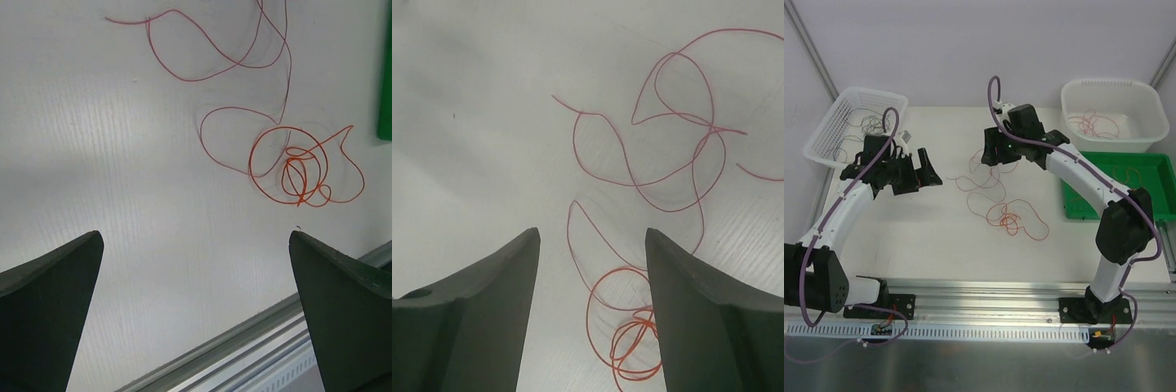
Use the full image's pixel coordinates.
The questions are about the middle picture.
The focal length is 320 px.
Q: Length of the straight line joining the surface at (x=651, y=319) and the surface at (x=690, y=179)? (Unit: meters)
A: 0.145
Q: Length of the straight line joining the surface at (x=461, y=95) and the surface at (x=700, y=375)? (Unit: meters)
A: 0.384
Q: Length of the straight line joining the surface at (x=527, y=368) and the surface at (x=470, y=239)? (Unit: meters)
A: 0.167
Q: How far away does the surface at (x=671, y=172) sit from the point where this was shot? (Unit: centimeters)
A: 30.4
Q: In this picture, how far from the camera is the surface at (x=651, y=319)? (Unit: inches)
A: 12.5
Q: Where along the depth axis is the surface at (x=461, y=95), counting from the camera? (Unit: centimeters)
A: 37.6
